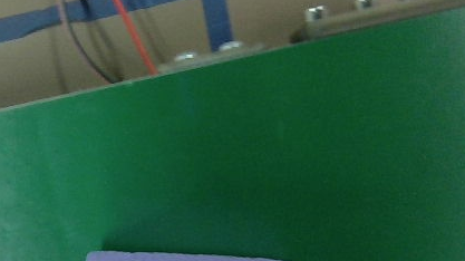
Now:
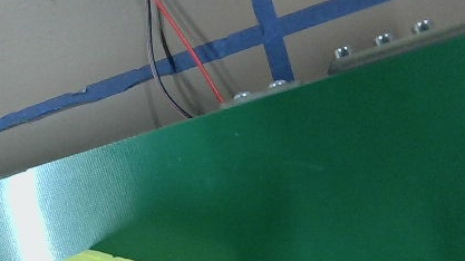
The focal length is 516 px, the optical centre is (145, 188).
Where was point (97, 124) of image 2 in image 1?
out of view
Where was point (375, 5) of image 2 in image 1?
out of view
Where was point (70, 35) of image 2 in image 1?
out of view
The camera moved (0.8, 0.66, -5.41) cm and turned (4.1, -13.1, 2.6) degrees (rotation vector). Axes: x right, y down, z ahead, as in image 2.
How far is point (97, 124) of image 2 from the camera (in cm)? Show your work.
Same point in image 1: out of view, so can't triangulate
Estimated depth ≈ 29.4 cm
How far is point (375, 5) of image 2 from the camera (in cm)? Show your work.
Same point in image 1: out of view, so can't triangulate
Estimated depth ≈ 24.8 cm
